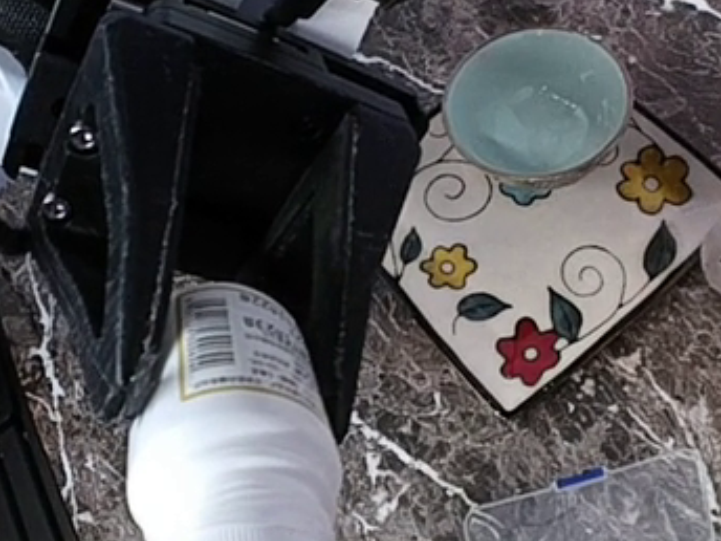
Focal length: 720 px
Comparing pixel 413,166 and pixel 514,349, the smaller distance from the camera belongs to pixel 413,166.
Measured from the camera, the farther of pixel 313,11 and pixel 439,156 is pixel 439,156.
The depth at pixel 206,133 is 16.2 cm.
From where the picture was taken, pixel 57,47 is about 15.4 cm away.
The Euclidean distance from pixel 313,11 to pixel 514,349 measures 30.0 cm.
Pixel 399,74 has a depth from the camera of 56.6 cm.
Going straight from pixel 439,156 to pixel 57,47 covers 37.1 cm.
